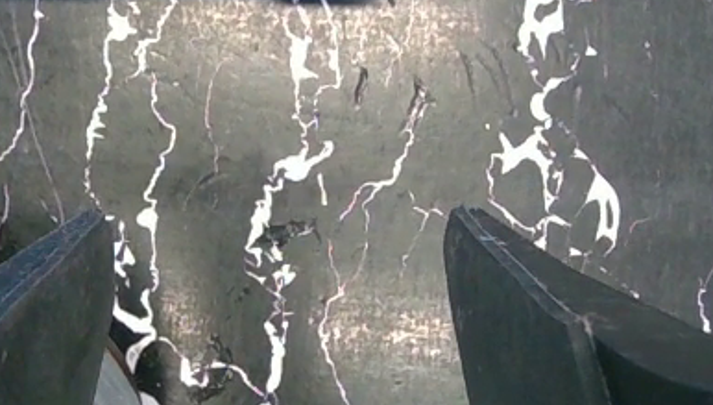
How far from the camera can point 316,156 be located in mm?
293

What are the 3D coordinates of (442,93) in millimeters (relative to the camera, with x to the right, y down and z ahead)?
(31, -41, 297)

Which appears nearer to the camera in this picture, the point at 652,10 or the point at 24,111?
the point at 24,111

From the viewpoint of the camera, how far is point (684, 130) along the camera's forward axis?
31.3 centimetres

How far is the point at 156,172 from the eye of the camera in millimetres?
285

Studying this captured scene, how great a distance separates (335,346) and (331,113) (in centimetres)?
8.5

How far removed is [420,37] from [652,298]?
0.133 m

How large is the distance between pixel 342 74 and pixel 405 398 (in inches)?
4.80

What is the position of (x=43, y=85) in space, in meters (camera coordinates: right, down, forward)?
(-0.112, -0.041, 0.275)

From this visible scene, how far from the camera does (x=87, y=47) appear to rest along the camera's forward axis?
0.276 meters

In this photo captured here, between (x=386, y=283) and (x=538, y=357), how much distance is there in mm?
201

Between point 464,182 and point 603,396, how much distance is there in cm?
22.1

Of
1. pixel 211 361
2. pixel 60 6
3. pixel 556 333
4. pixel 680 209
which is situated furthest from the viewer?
pixel 680 209

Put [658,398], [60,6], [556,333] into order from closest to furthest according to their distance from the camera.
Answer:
[658,398], [556,333], [60,6]

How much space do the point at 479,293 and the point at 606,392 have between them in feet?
0.153

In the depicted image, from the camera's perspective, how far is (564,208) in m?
0.309

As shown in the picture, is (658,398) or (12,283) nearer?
(658,398)

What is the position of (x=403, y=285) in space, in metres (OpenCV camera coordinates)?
(0.017, 0.030, 0.303)

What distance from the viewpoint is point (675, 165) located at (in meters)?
0.314

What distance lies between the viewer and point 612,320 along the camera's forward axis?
93 mm

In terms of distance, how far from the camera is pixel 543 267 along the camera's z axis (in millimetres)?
113

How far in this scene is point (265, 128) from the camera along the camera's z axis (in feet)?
0.947
